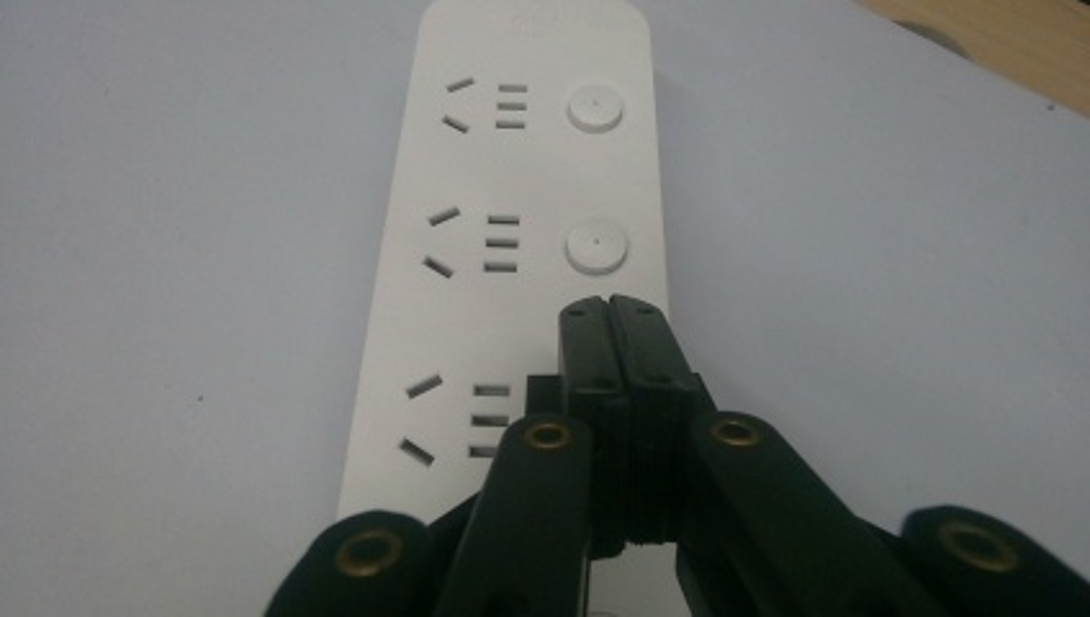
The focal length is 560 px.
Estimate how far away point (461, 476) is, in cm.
11.0
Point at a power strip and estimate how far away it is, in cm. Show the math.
Location: (523, 214)
Edge pixels: (385, 242), (664, 288)
Size in the image = √((664 − 385)² + (288 − 242)²) = 283 px
Actual size ≈ 6.6 cm
Depth = focal length × actual size / size in the image = 560 × 6.6 / 283 = 13.1 cm
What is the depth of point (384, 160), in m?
0.18
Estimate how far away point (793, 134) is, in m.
0.19
